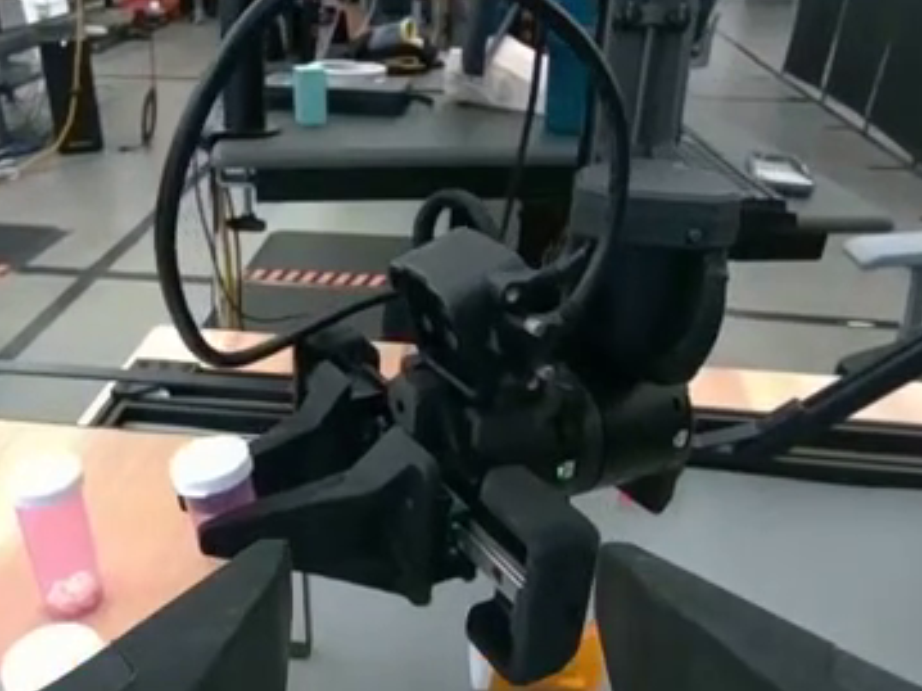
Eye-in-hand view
Which half of the frame is the better place to drop a tool that must not touch the white cap located at (214,461), left or right?
right

If I pad the canvas so the white cap located at (214,461) ends up centred, which side needs no padding, right or left?
right

